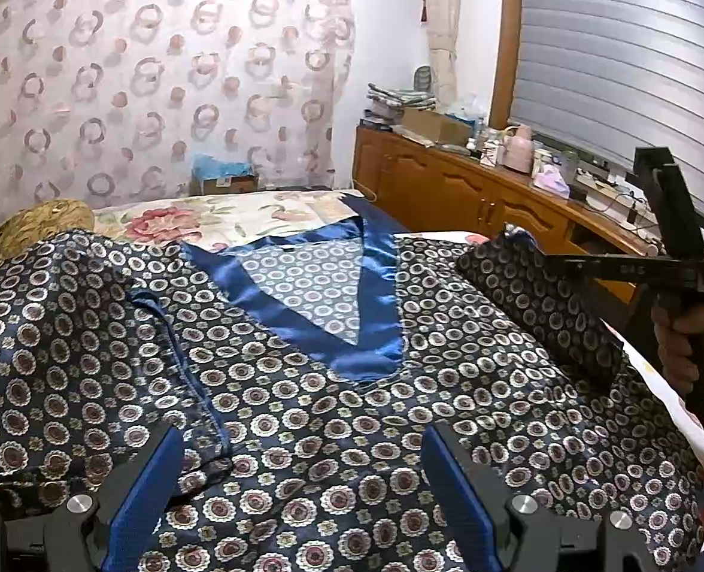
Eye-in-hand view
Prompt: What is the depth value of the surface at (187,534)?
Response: 5.1 inches

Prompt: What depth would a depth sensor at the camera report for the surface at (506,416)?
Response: 9.2 inches

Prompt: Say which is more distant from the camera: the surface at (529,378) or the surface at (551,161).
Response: the surface at (551,161)

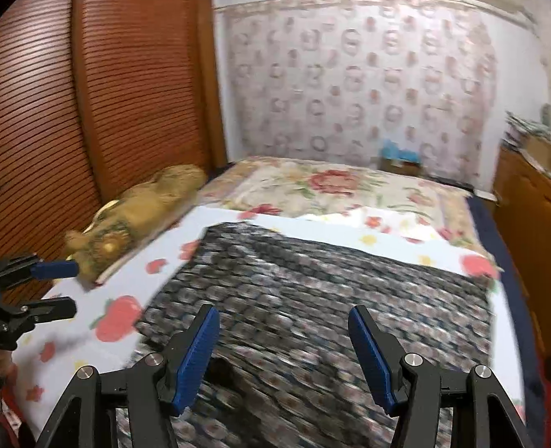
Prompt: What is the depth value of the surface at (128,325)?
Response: 10.7 inches

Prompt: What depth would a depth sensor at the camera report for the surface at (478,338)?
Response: 7.2 inches

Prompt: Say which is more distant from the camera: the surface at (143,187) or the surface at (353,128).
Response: the surface at (353,128)

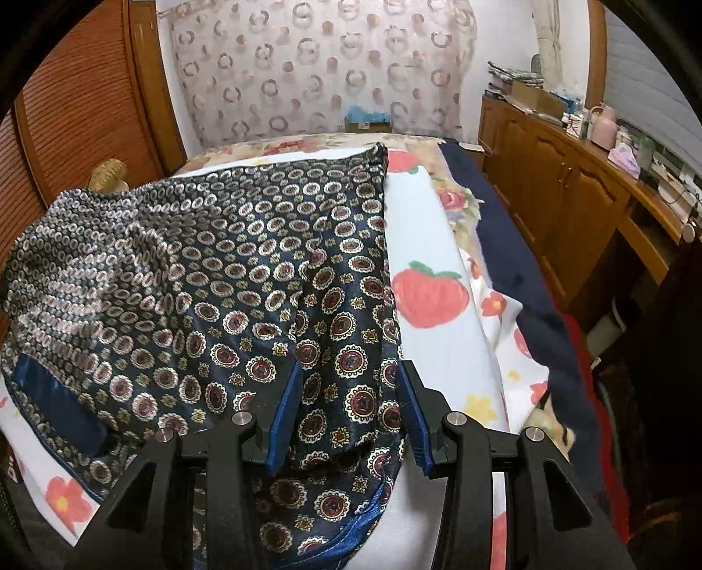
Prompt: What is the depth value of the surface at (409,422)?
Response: 3.5 inches

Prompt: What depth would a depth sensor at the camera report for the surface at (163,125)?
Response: 51.8 inches

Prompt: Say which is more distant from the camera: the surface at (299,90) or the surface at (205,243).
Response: the surface at (299,90)

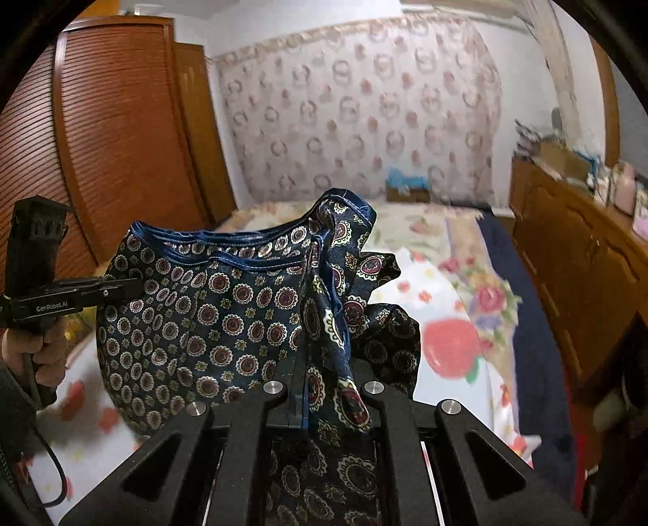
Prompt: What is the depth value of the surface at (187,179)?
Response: 44.5 inches

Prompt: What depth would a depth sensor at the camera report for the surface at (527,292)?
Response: 24.4 inches

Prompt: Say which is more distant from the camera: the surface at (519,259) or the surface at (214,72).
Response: the surface at (214,72)

